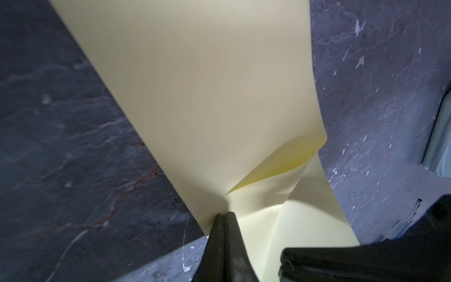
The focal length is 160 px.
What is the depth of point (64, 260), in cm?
6.2
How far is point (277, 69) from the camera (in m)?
0.084
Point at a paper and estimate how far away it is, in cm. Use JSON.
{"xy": [202, 67], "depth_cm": 6.5}
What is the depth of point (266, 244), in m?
0.123
